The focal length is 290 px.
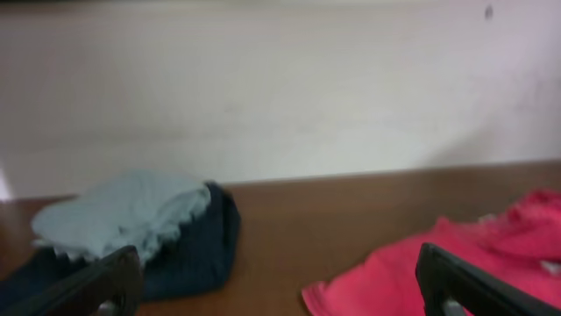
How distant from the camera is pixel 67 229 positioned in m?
0.338

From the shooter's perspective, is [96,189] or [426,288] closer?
[426,288]

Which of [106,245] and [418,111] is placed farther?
[418,111]

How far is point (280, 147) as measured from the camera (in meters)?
0.625

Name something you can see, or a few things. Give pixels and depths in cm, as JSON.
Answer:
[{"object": "T-shirt", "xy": [385, 272], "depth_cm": 34.9}, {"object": "white wall", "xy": [280, 88], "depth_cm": 58.0}]

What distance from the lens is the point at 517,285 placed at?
30.3cm

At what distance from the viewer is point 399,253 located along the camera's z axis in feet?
1.238

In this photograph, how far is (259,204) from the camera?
1.831 ft

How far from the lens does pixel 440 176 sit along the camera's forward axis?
0.631 meters

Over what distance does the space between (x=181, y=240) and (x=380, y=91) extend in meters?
0.478

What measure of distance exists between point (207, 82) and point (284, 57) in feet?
0.527

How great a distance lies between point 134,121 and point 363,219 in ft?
1.590

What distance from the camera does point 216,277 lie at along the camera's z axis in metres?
0.340

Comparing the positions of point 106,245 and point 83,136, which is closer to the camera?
point 106,245

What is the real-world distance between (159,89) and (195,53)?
10.4 centimetres

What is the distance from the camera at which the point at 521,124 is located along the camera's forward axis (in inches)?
25.71

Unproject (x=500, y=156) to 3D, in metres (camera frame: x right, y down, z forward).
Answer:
(0.527, -0.005, 0.678)

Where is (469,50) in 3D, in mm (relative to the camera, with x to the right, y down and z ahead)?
(390, -224, 584)
